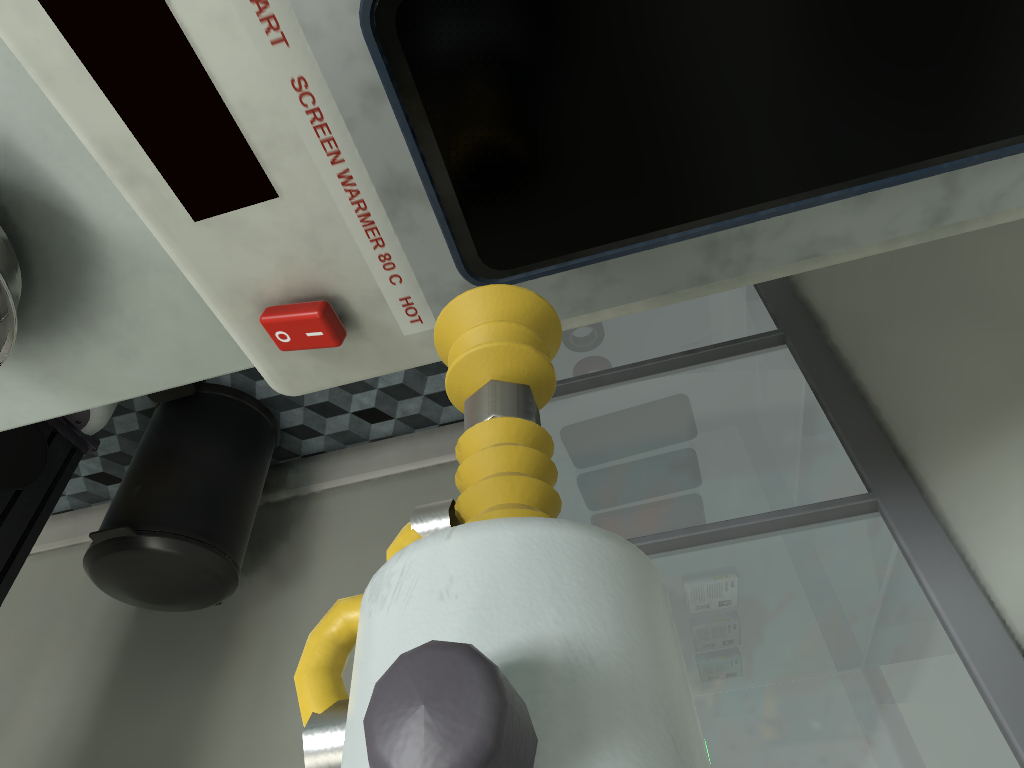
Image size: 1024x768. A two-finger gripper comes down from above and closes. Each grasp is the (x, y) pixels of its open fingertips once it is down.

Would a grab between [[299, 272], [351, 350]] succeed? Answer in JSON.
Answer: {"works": true}

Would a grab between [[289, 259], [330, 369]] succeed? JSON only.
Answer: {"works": true}

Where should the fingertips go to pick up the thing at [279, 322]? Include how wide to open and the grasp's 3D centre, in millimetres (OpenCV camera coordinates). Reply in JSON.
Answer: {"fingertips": [[277, 268], [329, 364]], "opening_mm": 36, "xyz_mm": [-60, -19, 186]}

